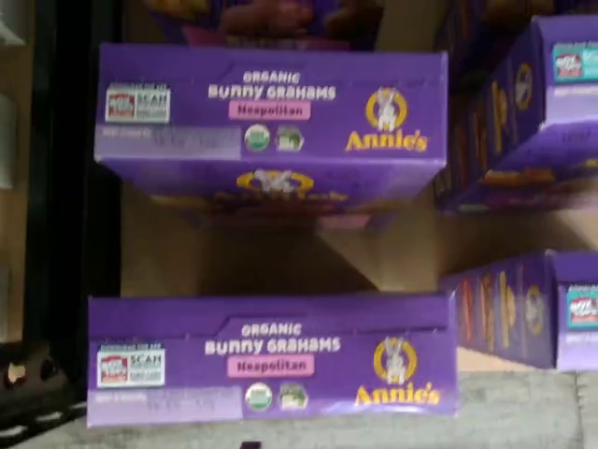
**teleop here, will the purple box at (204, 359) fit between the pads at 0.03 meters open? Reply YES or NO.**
NO

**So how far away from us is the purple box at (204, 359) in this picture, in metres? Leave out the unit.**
0.205

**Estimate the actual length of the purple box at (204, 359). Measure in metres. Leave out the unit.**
0.133

